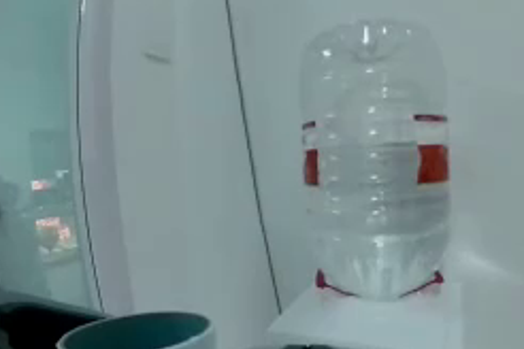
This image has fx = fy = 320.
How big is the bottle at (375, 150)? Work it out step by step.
Real span ~ 44.8 cm
Edge pixels: (369, 19), (383, 298)
Span in pixels = sqrt((383 - 369)**2 + (298 - 19)**2) = 279 px
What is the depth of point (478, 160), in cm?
60.8
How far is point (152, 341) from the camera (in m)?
0.177
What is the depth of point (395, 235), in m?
0.464
